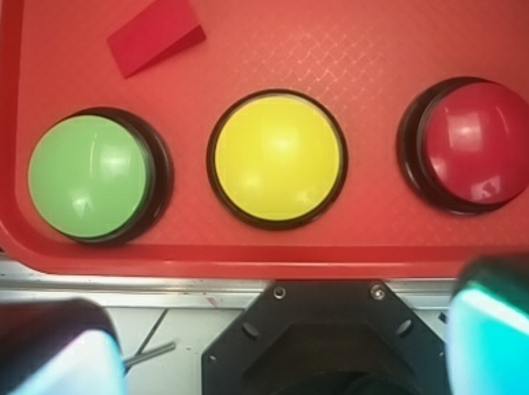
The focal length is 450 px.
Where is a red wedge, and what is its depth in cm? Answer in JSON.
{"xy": [155, 33], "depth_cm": 28.3}
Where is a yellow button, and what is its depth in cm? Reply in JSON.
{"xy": [276, 160], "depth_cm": 25.6}
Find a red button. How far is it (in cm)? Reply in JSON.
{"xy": [472, 143], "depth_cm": 25.7}
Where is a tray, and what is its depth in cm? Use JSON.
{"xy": [14, 35], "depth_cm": 29.1}
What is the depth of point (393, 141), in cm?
29.3
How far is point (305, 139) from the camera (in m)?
0.26
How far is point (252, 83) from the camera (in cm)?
29.4
